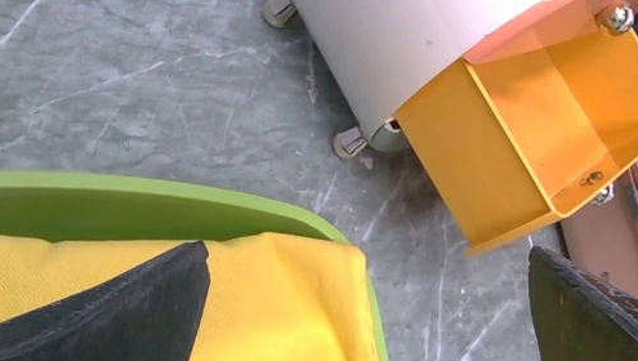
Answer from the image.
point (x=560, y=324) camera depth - 11.6 centimetres
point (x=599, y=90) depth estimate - 45.2 centimetres
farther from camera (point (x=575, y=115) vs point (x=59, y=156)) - Point (x=575, y=115)
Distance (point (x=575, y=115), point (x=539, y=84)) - 4.5 centimetres
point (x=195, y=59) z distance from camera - 42.9 centimetres
